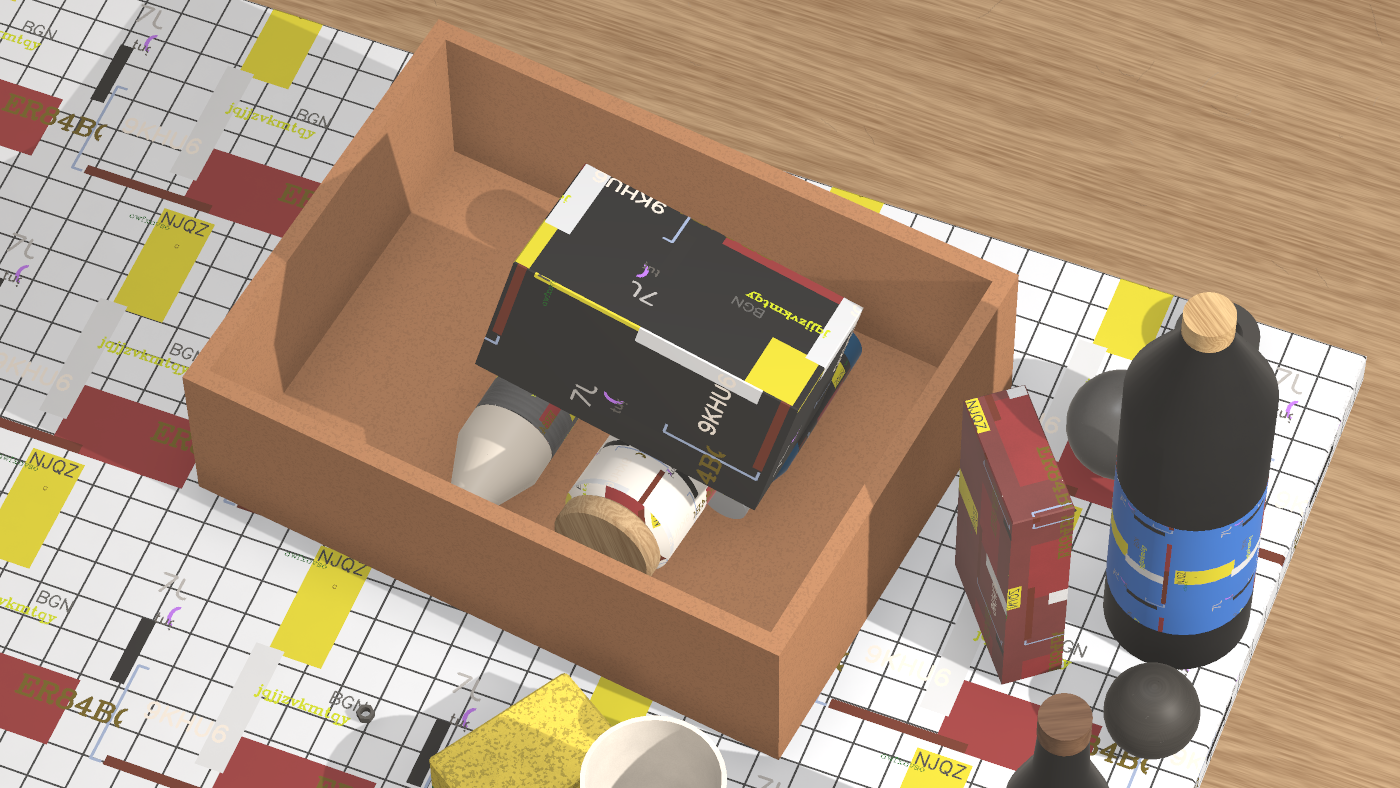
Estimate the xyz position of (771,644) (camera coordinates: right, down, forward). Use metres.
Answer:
(0.041, 0.143, 3.308)

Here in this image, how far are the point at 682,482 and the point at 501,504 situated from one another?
0.490 ft

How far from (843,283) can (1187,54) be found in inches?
48.81

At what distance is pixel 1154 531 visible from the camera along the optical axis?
3.318 m

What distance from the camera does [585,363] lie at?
3354 millimetres

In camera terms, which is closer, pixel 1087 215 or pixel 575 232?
pixel 575 232

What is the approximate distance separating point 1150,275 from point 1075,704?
147.0 cm

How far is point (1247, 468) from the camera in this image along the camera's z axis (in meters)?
3.266

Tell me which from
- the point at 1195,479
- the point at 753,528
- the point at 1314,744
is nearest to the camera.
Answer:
the point at 1195,479

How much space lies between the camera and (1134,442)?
326.7 centimetres

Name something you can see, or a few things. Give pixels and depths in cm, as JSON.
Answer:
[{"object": "nut", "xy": [365, 709], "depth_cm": 342.3}, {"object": "bottle", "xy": [1190, 489], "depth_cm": 326.9}]

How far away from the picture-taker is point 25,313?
358.4 centimetres

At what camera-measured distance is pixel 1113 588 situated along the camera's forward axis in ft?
11.191

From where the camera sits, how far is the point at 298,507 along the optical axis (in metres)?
3.467

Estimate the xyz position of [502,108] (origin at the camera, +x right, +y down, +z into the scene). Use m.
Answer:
(-0.122, -0.176, 3.575)

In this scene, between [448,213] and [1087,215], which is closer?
[448,213]

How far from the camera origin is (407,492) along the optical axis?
338.0 cm

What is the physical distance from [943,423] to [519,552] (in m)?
0.268
